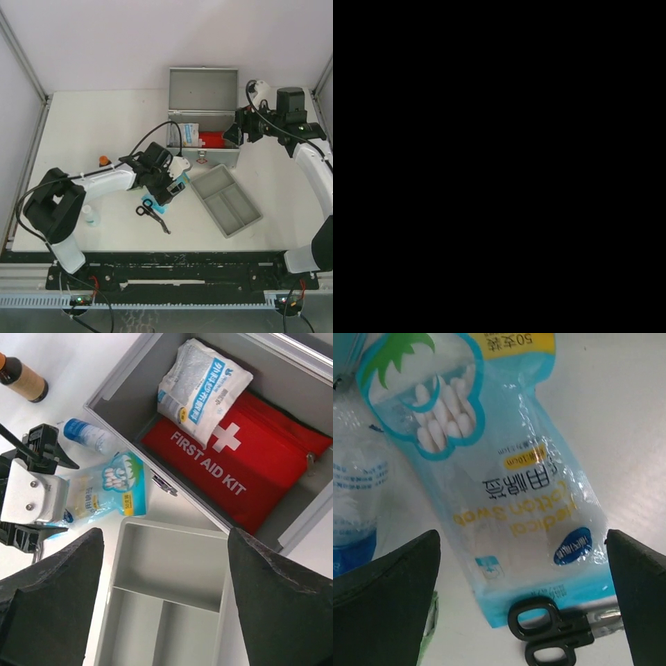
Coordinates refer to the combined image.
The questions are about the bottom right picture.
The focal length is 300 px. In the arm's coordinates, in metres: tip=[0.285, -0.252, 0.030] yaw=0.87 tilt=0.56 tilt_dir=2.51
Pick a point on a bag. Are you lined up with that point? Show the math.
Bag: at (509, 486)
Spot straight below the gripper: (523, 534)
Gap right in the picture: about -0.006 m
Gap up in the picture: about 0.027 m
Picture right, in the arm's axes = (cos(yaw), sin(yaw)) = (cos(0.87), sin(0.87)) = (0.645, 0.764)
Picture up, in the arm's axes = (-sin(yaw), cos(yaw)) = (-0.764, 0.645)
Move = gap right * picture right + gap up * picture up = -0.006 * (0.645, 0.764) + 0.027 * (-0.764, 0.645) = (-0.024, 0.013) m
Goal = tip + move = (0.285, -0.252) + (-0.024, 0.013) = (0.261, -0.239) m
Length of the move = sqrt((-0.024)^2 + 0.013^2) = 0.027 m
Lined up (within 0.02 m)? 0.027 >= 0.02, so no
